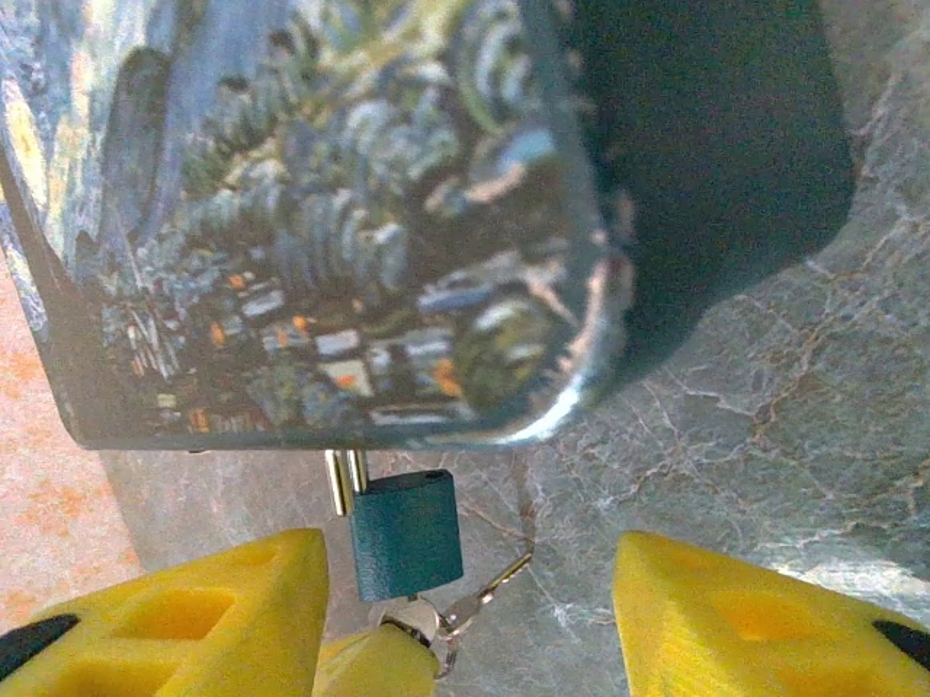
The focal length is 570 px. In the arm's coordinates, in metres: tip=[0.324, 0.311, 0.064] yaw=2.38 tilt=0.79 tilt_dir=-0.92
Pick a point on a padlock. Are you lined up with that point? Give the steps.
Padlock: pixel (404, 535)
Spot straight below the gripper: (617, 457)
Gap right in the picture ≈ -0.028 m
Gap up in the picture ≈ -0.016 m
Picture right, in the arm's axes = (cos(yaw), sin(yaw)) = (cos(2.38), sin(2.38)) = (-0.724, 0.690)
Picture up, in the arm's axes = (-sin(yaw), cos(yaw)) = (-0.690, -0.724)
Move = gap right * picture right + gap up * picture up = -0.028 * (-0.724, 0.690) + (-0.016) * (-0.690, -0.724) = (0.031, -0.008) m
Goal = tip + move = (0.324, 0.311) + (0.031, -0.008) = (0.355, 0.303) m
Length of the move = sqrt(0.031^2 + (-0.008)^2) = 0.032 m
Lined up (within 0.02 m)? 0.032 >= 0.02, so no
